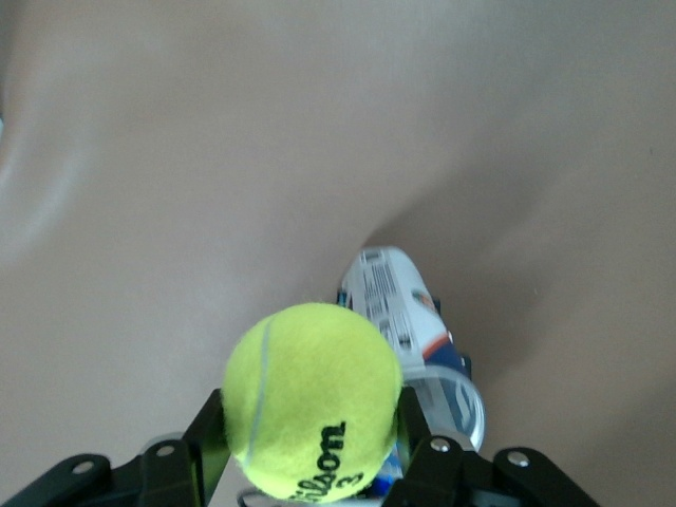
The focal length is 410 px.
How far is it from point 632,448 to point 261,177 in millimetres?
508

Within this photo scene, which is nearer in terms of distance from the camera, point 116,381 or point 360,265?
point 360,265

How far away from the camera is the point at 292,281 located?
425 millimetres

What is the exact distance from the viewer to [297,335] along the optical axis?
134 mm

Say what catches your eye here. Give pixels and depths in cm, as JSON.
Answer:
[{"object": "ball", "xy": [314, 401], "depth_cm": 12.1}]

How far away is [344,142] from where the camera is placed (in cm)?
37.8

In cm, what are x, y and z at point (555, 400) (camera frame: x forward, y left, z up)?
(45.4, -24.1, -16.3)

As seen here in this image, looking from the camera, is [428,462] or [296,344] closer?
[428,462]

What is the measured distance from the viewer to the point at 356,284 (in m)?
0.314

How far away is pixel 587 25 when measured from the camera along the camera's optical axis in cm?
33.6

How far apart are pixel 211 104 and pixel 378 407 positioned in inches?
13.21

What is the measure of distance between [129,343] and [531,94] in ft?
1.582

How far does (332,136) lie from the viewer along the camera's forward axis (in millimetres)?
377

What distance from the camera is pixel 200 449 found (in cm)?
11.8

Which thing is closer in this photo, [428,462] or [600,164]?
[428,462]

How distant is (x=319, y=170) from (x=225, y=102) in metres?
0.105

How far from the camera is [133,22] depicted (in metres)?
0.355

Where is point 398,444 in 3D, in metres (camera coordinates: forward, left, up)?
(0.139, -0.020, -0.065)
